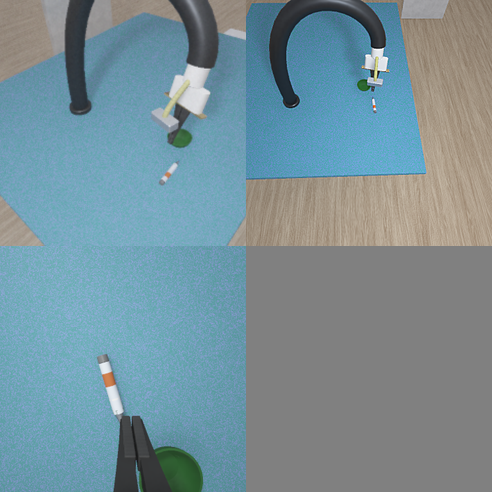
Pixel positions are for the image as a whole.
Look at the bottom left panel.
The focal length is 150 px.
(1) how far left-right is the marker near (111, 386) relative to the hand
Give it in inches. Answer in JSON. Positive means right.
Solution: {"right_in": -0.6}
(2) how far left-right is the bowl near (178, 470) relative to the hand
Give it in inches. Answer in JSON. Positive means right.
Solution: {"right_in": 3.4}
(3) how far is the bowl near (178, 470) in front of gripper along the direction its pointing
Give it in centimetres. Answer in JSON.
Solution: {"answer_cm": 8.3}
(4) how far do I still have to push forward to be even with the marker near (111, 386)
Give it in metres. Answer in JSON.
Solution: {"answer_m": 0.110}
